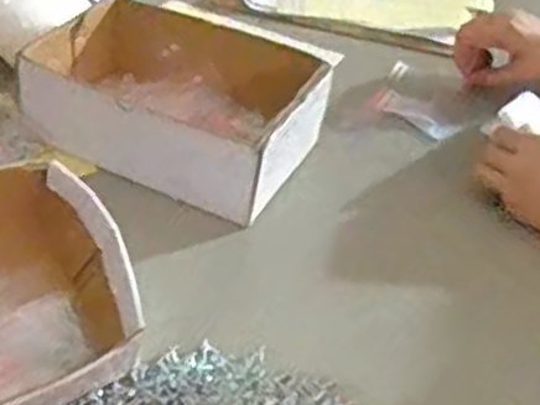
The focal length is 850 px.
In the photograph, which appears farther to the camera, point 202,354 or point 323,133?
point 323,133

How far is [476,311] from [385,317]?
0.234ft

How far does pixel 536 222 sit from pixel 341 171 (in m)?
0.179

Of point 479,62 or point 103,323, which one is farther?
point 479,62

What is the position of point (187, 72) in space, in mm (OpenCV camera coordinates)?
(-87, -137, 887)

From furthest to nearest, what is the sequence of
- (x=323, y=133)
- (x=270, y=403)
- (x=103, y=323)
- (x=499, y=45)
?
(x=499, y=45) → (x=323, y=133) → (x=103, y=323) → (x=270, y=403)

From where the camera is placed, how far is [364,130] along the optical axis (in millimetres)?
894

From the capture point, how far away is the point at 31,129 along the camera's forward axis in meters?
0.799

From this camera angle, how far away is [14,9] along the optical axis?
864mm

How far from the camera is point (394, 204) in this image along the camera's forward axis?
790 millimetres

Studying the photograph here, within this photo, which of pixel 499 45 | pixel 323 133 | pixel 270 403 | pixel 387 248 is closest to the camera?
pixel 270 403

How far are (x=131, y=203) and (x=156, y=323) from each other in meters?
0.177

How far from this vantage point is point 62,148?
32.10 inches

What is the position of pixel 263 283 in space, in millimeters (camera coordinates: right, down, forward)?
(-6, 65, 690)

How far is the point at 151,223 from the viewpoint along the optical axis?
30.26 inches

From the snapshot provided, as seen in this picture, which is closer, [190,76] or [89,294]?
[89,294]

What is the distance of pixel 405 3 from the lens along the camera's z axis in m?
1.166

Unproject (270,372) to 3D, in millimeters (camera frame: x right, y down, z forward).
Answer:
(0, 121, 613)

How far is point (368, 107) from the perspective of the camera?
3.056 ft

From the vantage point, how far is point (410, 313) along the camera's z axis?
2.244ft

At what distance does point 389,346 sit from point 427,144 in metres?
0.292

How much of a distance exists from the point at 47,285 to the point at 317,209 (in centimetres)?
26.7

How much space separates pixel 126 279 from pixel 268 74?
38.0cm
